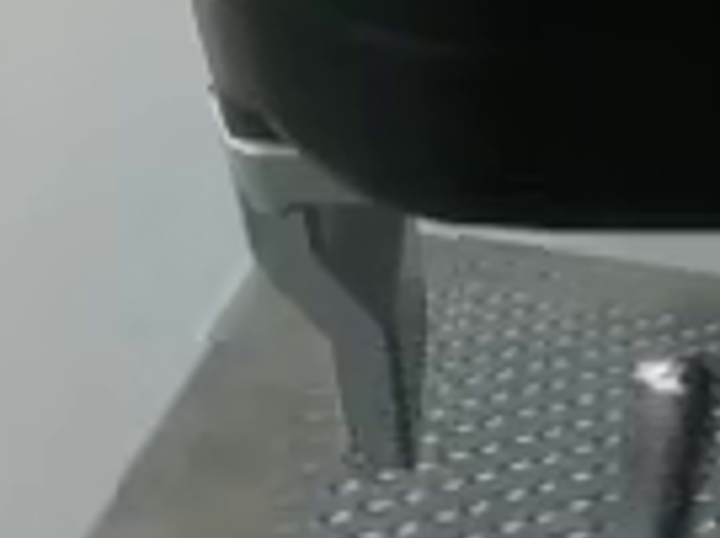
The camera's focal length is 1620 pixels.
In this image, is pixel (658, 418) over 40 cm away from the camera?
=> nope
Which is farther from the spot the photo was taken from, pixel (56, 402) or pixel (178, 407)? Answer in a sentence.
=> Pixel (56, 402) sits farther back.
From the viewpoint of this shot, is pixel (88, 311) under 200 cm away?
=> yep
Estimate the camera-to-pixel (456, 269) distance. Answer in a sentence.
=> I'd estimate 67.6 cm.
